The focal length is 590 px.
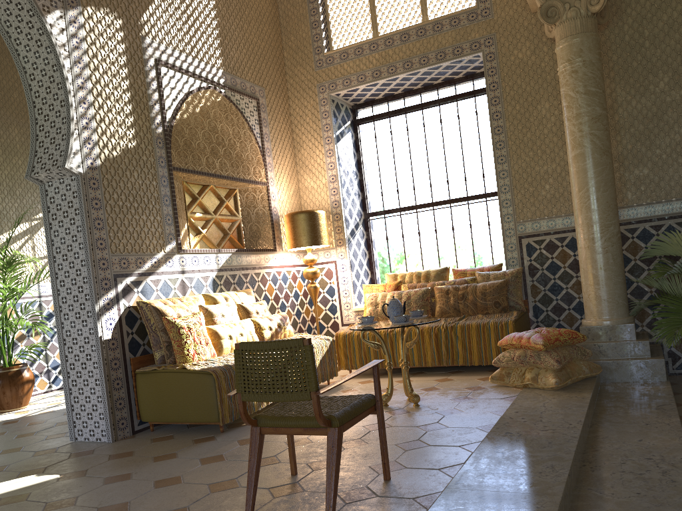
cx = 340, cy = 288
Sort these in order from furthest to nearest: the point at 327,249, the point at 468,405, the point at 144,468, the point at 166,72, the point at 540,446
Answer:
the point at 327,249 > the point at 166,72 > the point at 468,405 > the point at 144,468 > the point at 540,446

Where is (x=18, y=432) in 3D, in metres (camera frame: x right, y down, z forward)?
(-4.40, 1.96, 8.05)

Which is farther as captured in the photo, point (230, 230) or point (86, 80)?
point (230, 230)

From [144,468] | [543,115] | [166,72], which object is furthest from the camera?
[543,115]

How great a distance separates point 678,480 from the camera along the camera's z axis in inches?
171

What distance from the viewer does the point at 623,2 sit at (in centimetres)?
859

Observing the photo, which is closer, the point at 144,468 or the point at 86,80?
the point at 144,468

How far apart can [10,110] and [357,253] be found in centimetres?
739

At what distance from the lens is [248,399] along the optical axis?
13.5 ft

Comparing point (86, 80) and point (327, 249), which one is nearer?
point (86, 80)

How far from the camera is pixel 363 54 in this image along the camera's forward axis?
1043cm

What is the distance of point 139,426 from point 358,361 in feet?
11.6

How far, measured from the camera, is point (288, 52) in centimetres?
1112

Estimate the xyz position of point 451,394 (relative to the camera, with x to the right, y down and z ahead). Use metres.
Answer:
(1.37, 1.31, 7.27)

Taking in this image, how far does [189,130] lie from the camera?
851 cm

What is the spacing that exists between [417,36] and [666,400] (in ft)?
22.6

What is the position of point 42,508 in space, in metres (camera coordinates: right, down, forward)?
(-2.40, 1.78, 4.76)

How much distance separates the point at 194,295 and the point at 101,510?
13.3 feet

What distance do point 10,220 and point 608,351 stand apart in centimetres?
1076

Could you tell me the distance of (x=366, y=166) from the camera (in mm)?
12021

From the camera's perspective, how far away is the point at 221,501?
4.45 m

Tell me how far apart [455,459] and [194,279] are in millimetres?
4852

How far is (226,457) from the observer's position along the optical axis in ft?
18.5
